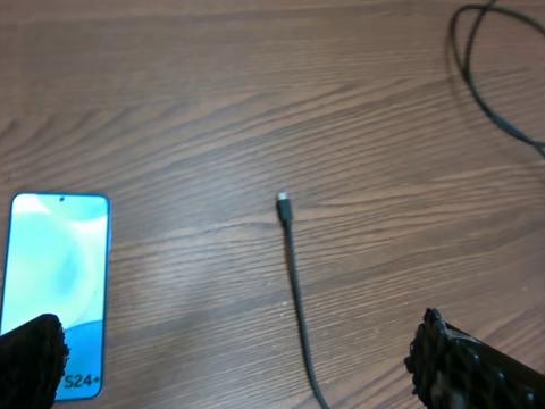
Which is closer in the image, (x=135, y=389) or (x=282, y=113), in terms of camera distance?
(x=135, y=389)

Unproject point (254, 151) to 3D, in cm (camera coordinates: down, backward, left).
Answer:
(-5.1, -35.8, 1.8)

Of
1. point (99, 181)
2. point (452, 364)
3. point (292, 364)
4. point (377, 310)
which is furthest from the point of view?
point (377, 310)

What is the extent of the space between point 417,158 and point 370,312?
0.583 feet

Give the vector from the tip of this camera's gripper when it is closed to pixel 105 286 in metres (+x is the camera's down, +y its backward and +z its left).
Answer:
(0.032, -0.191, 0.126)

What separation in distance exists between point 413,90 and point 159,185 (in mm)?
310

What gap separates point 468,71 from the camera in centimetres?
46.7

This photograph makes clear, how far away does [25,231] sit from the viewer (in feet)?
0.901

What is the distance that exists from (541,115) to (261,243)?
1.370 ft

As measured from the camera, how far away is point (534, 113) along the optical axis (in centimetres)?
49.6

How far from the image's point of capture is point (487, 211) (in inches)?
17.34

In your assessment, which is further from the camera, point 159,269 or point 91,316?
point 159,269

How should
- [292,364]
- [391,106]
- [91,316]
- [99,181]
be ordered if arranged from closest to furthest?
[91,316]
[99,181]
[292,364]
[391,106]

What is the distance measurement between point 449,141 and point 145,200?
0.345m

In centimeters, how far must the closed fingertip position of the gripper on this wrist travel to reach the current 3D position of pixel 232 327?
24.0

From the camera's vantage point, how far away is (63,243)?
28.1cm

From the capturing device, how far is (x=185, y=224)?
32.4 centimetres

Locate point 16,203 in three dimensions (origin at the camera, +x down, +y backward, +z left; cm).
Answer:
(0.0, -27.6, 20.3)

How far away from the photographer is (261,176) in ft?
1.167

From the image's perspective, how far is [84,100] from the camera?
12.36 inches

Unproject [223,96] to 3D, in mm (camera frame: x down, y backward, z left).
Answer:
(-106, -358, 49)

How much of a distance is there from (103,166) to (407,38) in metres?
0.375

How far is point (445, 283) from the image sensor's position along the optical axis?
40.4cm

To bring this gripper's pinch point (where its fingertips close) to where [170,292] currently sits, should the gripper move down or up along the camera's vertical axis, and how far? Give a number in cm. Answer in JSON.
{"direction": "down", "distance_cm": 4.1}

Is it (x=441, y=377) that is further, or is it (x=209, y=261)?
(x=209, y=261)

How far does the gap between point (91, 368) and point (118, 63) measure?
264 millimetres

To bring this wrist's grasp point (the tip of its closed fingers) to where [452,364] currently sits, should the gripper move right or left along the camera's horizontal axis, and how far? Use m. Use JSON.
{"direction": "right", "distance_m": 0.049}
